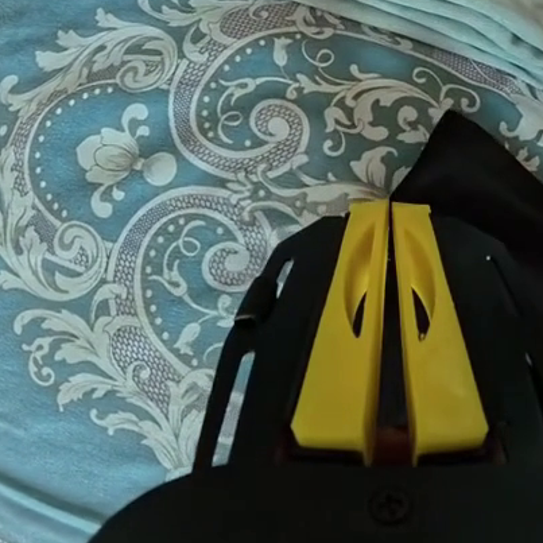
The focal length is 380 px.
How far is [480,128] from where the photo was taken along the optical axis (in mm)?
244

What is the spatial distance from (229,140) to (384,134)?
0.116 metres

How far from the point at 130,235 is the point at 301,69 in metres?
0.173

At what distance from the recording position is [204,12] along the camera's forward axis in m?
0.259

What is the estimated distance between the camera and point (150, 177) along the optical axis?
26.5 cm

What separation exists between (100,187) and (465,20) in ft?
1.000

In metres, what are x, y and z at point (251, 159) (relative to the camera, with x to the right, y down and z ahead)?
(-0.016, -0.078, 0.265)

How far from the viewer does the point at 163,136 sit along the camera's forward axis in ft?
0.869

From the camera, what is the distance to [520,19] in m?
0.214

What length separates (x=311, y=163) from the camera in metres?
0.266

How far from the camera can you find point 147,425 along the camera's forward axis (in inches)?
10.72

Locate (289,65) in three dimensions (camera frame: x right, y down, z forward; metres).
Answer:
(0.006, -0.153, 0.262)

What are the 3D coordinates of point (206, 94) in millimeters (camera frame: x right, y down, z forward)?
(-53, -126, 264)

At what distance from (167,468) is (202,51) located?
0.309m

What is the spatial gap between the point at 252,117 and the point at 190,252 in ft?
0.343

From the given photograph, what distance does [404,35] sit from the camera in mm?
261

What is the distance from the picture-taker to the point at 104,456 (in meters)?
0.273

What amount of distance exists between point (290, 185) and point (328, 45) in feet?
0.378
